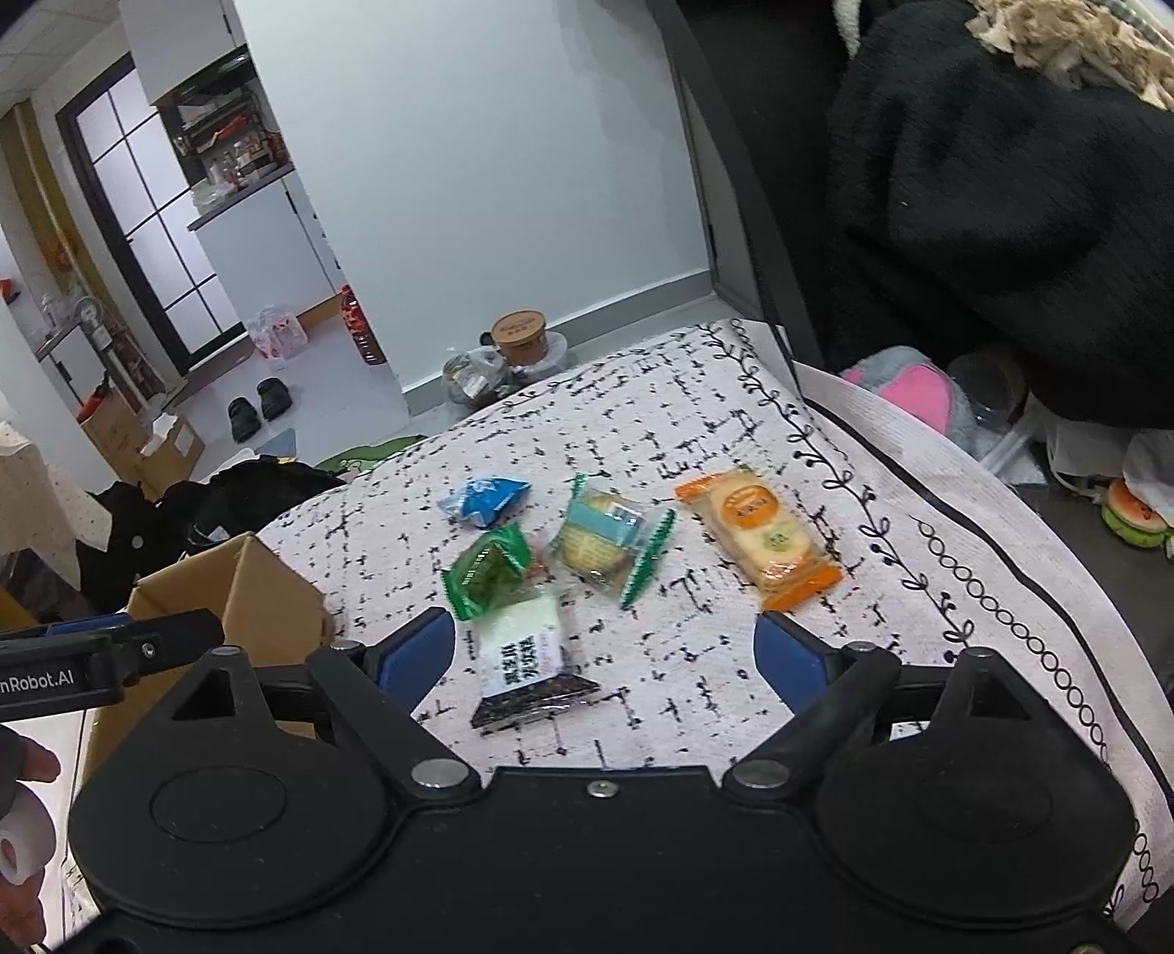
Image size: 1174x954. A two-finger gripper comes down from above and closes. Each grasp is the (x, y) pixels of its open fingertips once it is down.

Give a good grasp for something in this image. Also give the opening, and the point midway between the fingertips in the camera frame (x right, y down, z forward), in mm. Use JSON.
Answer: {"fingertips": [[435, 523], [536, 497]], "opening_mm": 81, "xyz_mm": [-86, 19, 385]}

